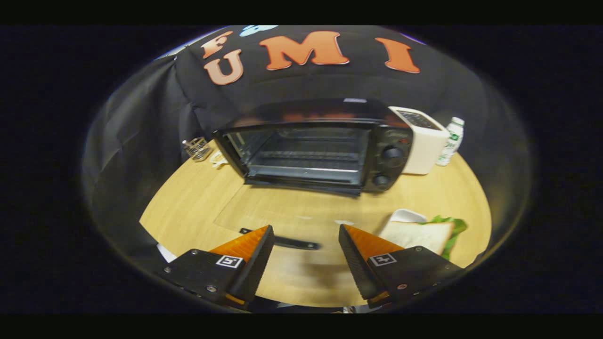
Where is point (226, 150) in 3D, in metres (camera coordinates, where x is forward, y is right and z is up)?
(0.353, -0.201, 0.073)

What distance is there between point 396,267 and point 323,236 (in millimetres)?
244

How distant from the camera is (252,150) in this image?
1.425 feet

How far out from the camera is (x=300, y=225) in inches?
12.58

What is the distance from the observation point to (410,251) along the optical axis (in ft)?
0.234

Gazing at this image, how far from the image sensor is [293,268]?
0.779 feet

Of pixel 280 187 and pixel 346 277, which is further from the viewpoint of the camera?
pixel 280 187

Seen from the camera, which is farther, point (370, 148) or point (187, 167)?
point (187, 167)

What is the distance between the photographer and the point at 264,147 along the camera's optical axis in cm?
47.5

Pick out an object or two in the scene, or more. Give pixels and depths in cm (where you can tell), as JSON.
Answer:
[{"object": "white plate", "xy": [405, 215], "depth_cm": 25.1}, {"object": "toaster oven", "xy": [315, 153]}]

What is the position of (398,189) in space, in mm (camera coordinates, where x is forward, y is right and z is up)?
(337, 235, -41)

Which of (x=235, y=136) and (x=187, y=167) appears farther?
(x=187, y=167)

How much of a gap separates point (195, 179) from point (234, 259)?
665 millimetres

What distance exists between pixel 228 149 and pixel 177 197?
41.3 centimetres

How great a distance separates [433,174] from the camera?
1.139 feet

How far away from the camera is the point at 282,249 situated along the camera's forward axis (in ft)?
0.899

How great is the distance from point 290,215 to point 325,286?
7.86 inches

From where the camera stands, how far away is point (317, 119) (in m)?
0.238
